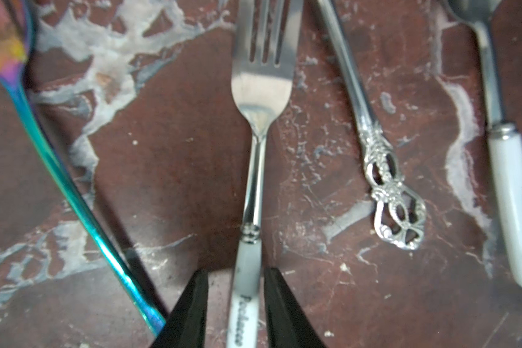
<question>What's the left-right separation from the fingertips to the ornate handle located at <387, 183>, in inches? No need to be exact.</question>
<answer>For the ornate handle located at <387, 183>: 3 inches to the right.</answer>
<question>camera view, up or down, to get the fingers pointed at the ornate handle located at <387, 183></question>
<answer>Nudge it up.</answer>
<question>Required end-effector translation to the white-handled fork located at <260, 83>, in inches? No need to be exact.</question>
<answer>It needs 0 inches to the right, 3 inches up and 1 inch forward.</answer>
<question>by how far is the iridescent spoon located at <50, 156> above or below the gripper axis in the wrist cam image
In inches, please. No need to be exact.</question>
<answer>Nudge it 2 inches up.</answer>
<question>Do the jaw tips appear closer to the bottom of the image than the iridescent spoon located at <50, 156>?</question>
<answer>Yes.</answer>
